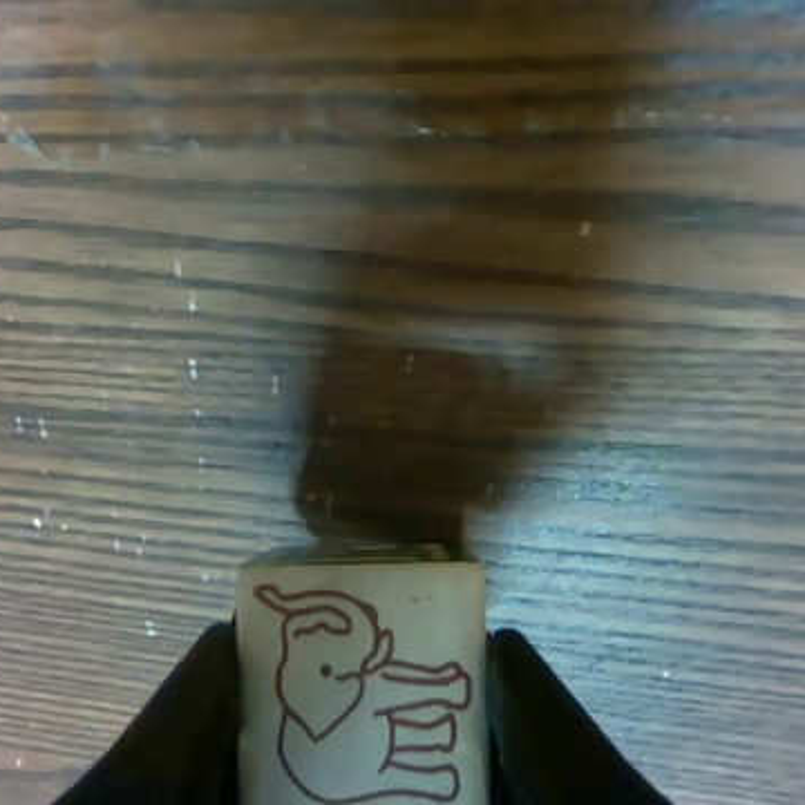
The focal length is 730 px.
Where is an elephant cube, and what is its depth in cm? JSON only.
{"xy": [361, 685], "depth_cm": 8.3}
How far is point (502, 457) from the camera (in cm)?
10.6
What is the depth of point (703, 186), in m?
0.09
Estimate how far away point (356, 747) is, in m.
0.08
